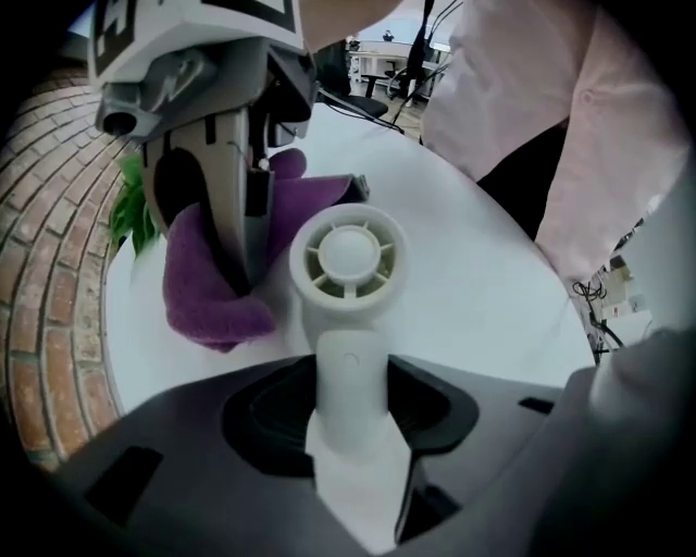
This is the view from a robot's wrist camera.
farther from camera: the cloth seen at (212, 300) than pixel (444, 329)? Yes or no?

no

